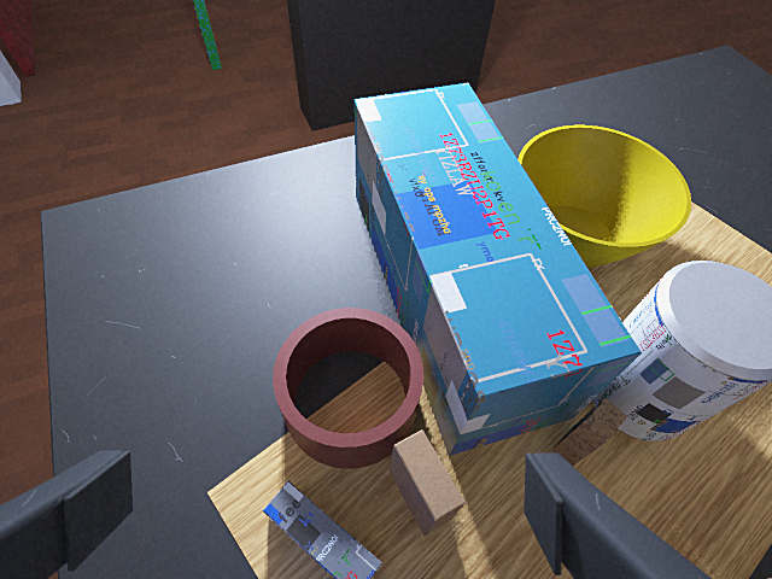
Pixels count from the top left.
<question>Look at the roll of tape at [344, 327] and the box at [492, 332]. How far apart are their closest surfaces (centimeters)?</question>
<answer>0.6 cm</answer>
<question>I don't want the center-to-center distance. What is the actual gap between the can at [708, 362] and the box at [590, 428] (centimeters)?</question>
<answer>2.1 cm</answer>
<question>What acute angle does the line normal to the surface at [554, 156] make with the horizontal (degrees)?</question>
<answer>23 deg</answer>
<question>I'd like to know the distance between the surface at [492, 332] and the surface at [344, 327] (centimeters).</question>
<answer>11.2 cm</answer>
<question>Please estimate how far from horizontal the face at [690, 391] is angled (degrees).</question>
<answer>90 deg</answer>
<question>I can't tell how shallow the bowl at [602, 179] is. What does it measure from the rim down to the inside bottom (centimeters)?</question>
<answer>6.3 cm</answer>
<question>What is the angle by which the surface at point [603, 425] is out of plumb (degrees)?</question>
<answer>90 deg</answer>
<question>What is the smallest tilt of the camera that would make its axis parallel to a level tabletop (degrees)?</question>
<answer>56 deg</answer>
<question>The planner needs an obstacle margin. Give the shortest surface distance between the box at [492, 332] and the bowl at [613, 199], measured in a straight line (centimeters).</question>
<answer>1.4 cm</answer>
